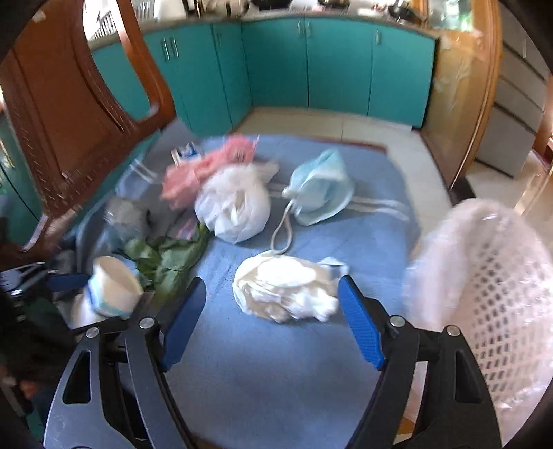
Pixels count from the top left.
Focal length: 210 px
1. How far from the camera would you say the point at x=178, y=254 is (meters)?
Estimated at 0.192 m.
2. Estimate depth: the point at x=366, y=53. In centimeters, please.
Roughly 89.5 cm.
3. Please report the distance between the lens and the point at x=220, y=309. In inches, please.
Close to 6.6 in.
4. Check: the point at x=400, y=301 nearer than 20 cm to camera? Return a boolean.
true
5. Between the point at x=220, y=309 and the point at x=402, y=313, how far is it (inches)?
I'd say 6.0 in.
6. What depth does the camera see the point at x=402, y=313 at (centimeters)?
Depth: 13.9 cm.
